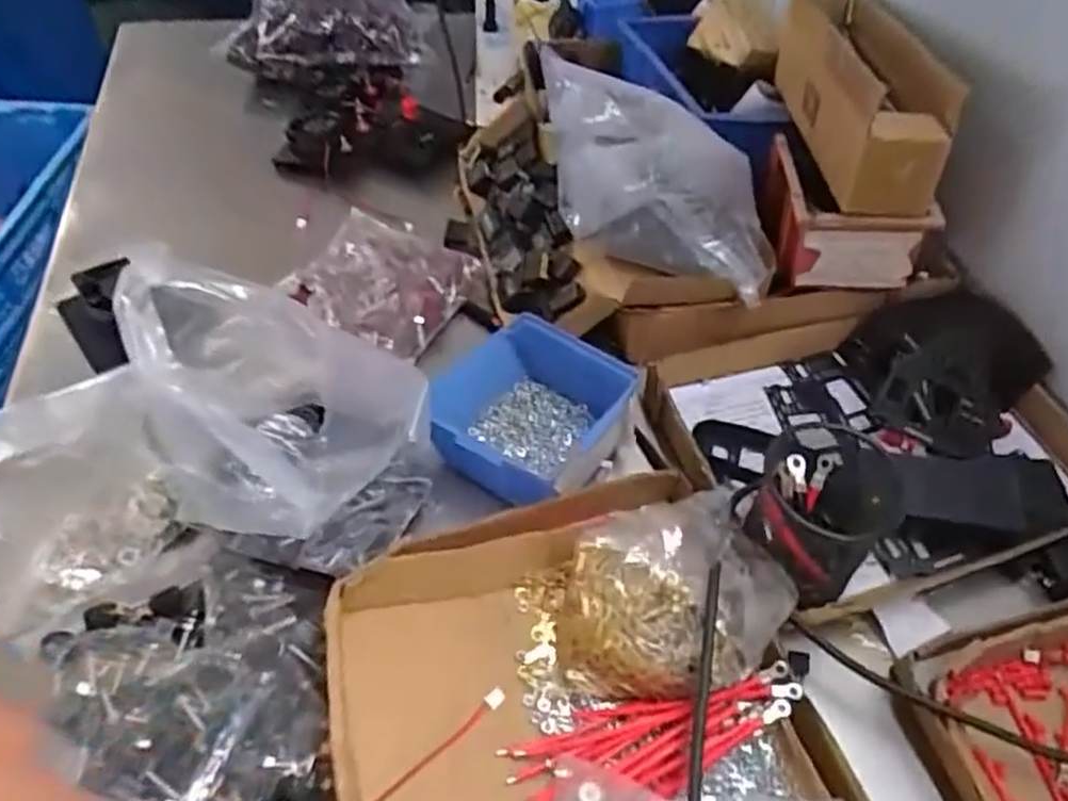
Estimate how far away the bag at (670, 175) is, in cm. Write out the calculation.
Endpoints: (544, 47), (754, 304)
Physical span ≈ 29.3 cm
Span in the image = √((754 − 544)² + (304 − 47)²) = 332 px
Focal length ≈ 750 px
Distance from the camera = focal length × physical span ÷ span in the image = 750 × 29.3 ÷ 332 = 66.2 cm
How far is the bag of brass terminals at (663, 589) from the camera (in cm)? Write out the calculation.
Endpoints: (559, 606), (798, 604)
Physical span ≈ 14.8 cm
Span in the image = √((798 − 559)² + (606 − 604)²) = 239 px
Distance from the camera = focal length × physical span ÷ span in the image = 750 × 14.8 ÷ 239 = 46.4 cm
